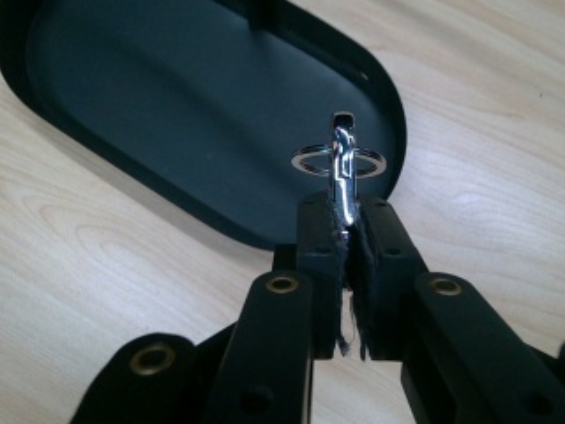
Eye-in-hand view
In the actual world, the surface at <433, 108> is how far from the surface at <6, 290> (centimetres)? approximately 32.3 cm
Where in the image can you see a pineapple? pineapple not found
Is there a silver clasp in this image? yes
